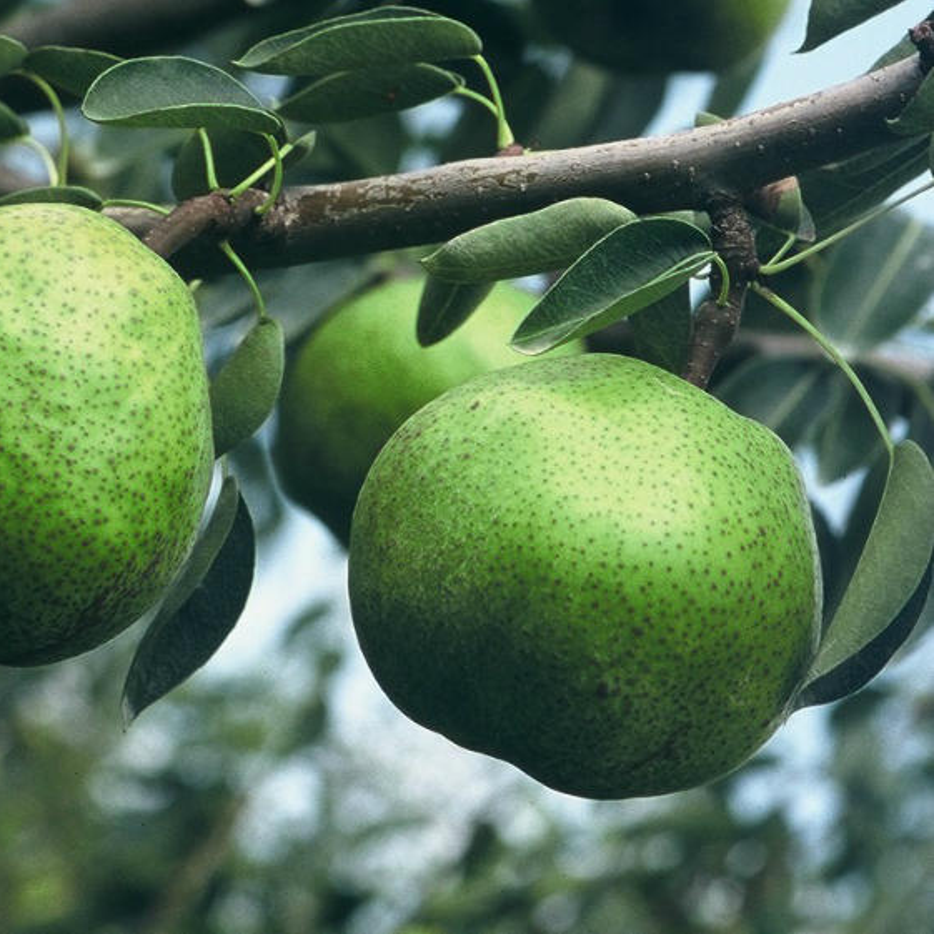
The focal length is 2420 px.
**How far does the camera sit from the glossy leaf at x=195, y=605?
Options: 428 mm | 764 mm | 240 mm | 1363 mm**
428 mm

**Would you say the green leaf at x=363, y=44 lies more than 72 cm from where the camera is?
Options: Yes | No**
No

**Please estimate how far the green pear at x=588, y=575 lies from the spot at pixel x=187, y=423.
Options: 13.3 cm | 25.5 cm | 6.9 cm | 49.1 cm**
6.9 cm

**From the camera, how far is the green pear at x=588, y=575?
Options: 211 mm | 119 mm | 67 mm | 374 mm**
374 mm

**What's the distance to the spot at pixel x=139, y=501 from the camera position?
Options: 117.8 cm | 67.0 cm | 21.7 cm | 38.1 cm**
38.1 cm

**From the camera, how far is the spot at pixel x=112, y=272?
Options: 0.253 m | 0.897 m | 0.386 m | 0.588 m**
0.386 m

